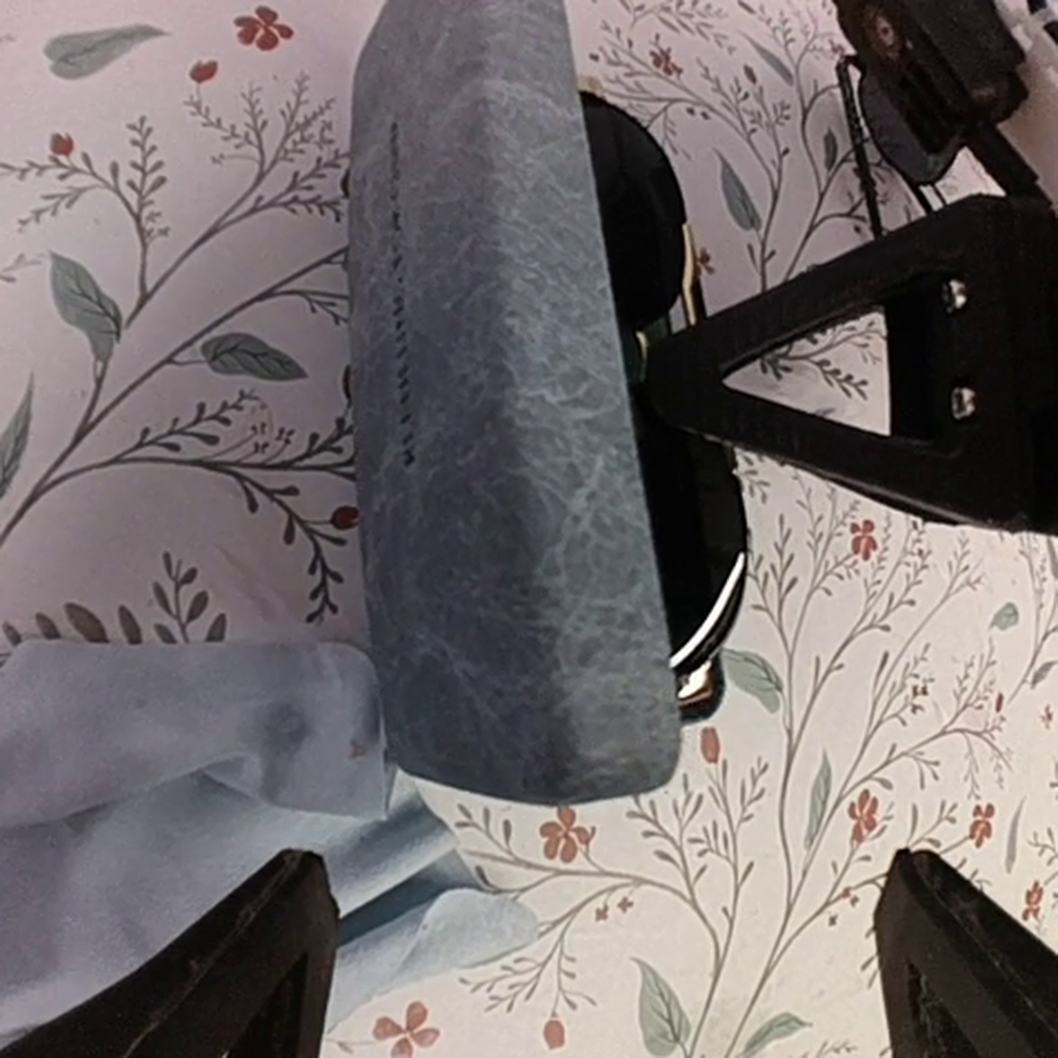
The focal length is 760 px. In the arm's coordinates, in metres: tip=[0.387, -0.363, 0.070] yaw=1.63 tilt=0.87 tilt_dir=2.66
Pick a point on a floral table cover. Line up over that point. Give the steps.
Floral table cover: pixel (125, 452)
Where the gripper would land: (457, 836)
Gap right in the image ~ -0.073 m
Gap up in the image ~ 0.071 m
Image right, in the arm's axes = (cos(yaw), sin(yaw)) = (cos(1.63), sin(1.63)) = (-0.059, 0.998)
Image up, in the arm's axes = (-sin(yaw), cos(yaw)) = (-0.998, -0.059)
Move = gap right * image right + gap up * image up = -0.073 * (-0.059, 0.998) + 0.071 * (-0.998, -0.059) = (-0.067, -0.077) m
New position = tip + move = (0.387, -0.363) + (-0.067, -0.077) = (0.320, -0.440) m
Distance to move = sqrt((-0.067)**2 + (-0.077)**2) = 0.102 m
Lined up before moving (within 0.02 m)? 0.102 >= 0.02, so no
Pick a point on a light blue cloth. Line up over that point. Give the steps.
Light blue cloth: pixel (105, 790)
Where the gripper would land: (457, 836)
Gap right in the image ~ -0.070 m
Gap up in the image ~ 0.006 m
Image right, in the arm's axes = (cos(yaw), sin(yaw)) = (cos(1.63), sin(1.63)) = (-0.059, 0.998)
Image up, in the arm's axes = (-sin(yaw), cos(yaw)) = (-0.998, -0.059)
Move = gap right * image right + gap up * image up = -0.070 * (-0.059, 0.998) + 0.006 * (-0.998, -0.059) = (-0.002, -0.070) m
New position = tip + move = (0.387, -0.363) + (-0.002, -0.070) = (0.385, -0.433) m
Distance to move = sqrt((-0.002)**2 + (-0.070)**2) = 0.070 m
Lined up before moving (within 0.02 m)? 0.070 >= 0.02, so no
